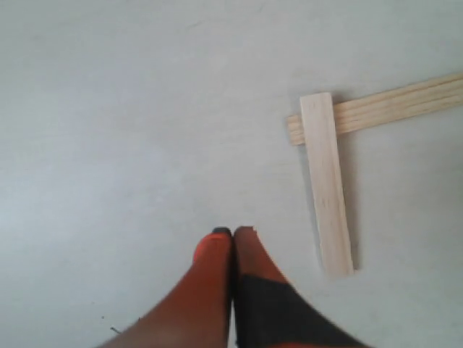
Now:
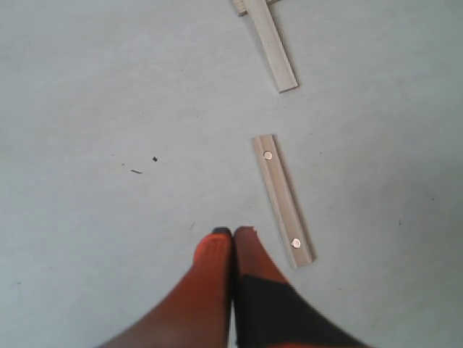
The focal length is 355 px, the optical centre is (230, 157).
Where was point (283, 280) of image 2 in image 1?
on the gripper
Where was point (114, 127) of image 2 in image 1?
[98, 268]
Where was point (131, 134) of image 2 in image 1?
[116, 281]
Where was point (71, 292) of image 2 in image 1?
out of view
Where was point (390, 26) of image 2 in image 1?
out of view
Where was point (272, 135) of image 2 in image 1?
hidden
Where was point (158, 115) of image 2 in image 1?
[153, 263]
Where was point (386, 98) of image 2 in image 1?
out of view
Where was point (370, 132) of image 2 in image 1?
out of view
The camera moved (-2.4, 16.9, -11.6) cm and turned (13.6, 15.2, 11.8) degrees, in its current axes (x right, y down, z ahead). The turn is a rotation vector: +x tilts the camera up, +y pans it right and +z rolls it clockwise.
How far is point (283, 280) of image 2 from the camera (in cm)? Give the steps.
Same point in image 1: it moves with the camera, so can't triangulate
Depth by eye ≈ 8.4 cm
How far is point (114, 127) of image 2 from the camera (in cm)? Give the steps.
Same point in image 1: (98, 268)
Lens distortion: small
Corrected for the turn = (98, 268) rotated by (-13.6, -15.2, -11.8) degrees = (-7, 442)
Parallax in y = 442 - 127 = 315 px
Pixels from centre = 442 - 157 = 285 px
Depth = (focal length * move down - pixels from centre * move ahead) / parallax = (355 * 16.9 - 285 * (-11.6)) / 315 = (5999.5 - (-3306)) / 315 = 9305.5 / 315 = 29.5 cm
